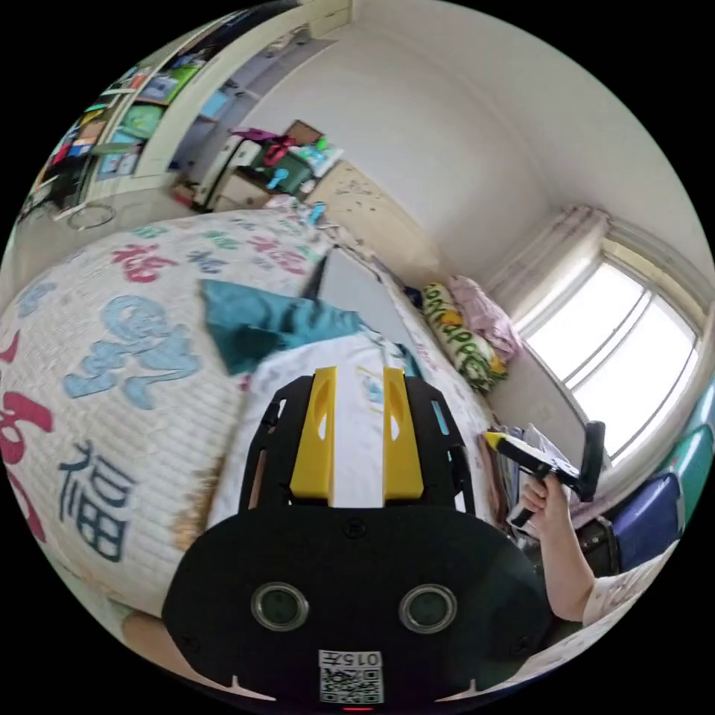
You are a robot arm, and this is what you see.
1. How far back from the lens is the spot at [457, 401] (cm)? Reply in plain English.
The depth of the spot at [457, 401] is 132.3 cm.
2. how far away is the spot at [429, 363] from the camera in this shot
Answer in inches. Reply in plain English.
Along the camera's viewing axis, the spot at [429, 363] is 52.8 in out.
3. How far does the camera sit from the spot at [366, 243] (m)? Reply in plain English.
The spot at [366, 243] lies at roughly 2.663 m from the camera.
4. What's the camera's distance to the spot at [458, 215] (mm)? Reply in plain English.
The spot at [458, 215] sits 2482 mm from the camera.
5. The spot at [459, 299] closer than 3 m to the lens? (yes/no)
yes
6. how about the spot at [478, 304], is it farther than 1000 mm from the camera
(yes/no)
yes
